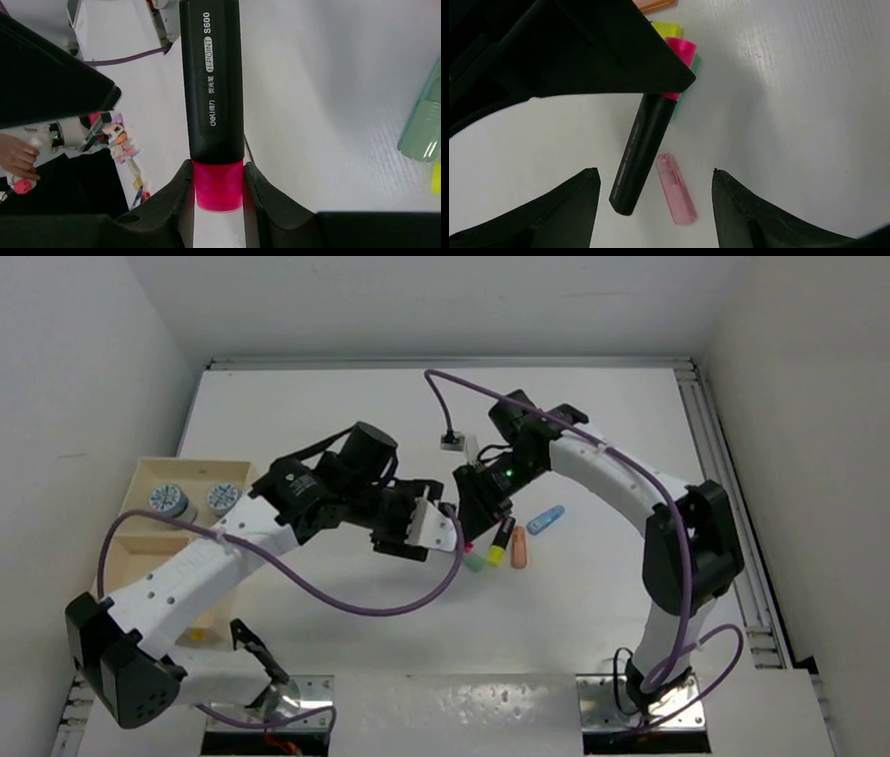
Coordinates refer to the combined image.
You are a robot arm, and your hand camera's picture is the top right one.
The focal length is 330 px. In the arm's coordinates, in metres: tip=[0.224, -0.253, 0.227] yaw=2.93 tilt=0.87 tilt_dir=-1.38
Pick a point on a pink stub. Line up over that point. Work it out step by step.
Pink stub: pixel (678, 189)
Spot straight below the gripper: (747, 135)
Offset right in the picture ≈ -0.074 m
Offset up in the picture ≈ -0.063 m
Picture right, in the arm's axes = (cos(yaw), sin(yaw)) = (cos(2.93), sin(2.93)) = (-0.978, 0.210)
Picture up, in the arm's axes = (-sin(yaw), cos(yaw)) = (-0.210, -0.978)
Move = offset right · picture right + offset up · picture up = -0.074 · (-0.978, 0.210) + (-0.063) · (-0.210, -0.978) = (0.086, 0.046) m
New position = tip + move = (0.224, -0.253) + (0.086, 0.046) = (0.310, -0.207) m
Length of the move = √(0.086² + 0.046²) = 0.098 m
Lined up before the move (within 0.02 m)? 0.098 ≥ 0.02, so no
